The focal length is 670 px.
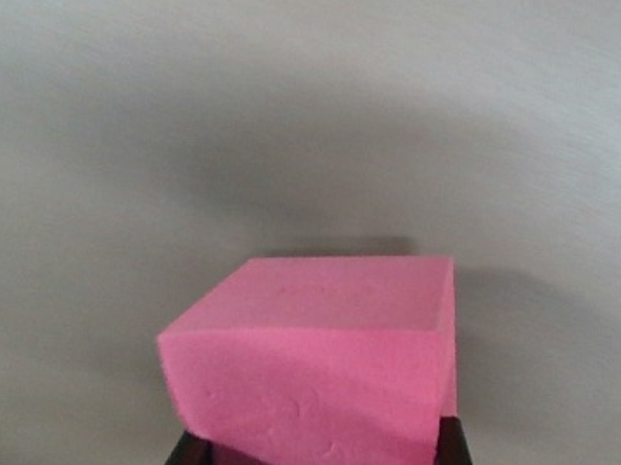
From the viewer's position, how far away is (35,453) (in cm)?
25.3

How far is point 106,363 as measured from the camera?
24.1 centimetres

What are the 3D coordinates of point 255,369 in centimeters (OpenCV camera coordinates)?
(-1.1, 2.7, 13.7)

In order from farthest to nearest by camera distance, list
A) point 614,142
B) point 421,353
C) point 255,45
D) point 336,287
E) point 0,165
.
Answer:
point 0,165, point 255,45, point 614,142, point 336,287, point 421,353

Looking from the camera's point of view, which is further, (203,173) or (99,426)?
(99,426)

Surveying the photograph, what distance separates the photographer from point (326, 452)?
14.0cm

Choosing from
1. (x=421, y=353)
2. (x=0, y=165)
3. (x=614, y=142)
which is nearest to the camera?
(x=421, y=353)

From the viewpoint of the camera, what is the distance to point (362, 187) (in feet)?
0.695

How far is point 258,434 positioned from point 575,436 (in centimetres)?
11.7

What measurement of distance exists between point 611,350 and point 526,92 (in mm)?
84

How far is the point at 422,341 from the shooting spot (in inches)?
5.04

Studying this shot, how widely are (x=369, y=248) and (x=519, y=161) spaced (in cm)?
5.4

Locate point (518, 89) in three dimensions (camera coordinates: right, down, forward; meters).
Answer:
(0.063, -0.044, 0.196)

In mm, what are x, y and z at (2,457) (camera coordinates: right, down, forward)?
(-111, 82, 256)

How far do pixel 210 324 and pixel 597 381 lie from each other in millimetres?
130

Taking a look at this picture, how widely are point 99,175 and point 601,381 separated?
0.580 feet

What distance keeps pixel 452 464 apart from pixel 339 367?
0.098ft

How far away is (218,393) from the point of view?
14.1cm

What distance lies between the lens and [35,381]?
0.249m

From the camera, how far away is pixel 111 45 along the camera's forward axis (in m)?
0.224

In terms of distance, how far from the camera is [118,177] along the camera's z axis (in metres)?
0.230

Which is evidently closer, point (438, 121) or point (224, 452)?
point (224, 452)

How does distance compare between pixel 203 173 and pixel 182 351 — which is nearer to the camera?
pixel 182 351
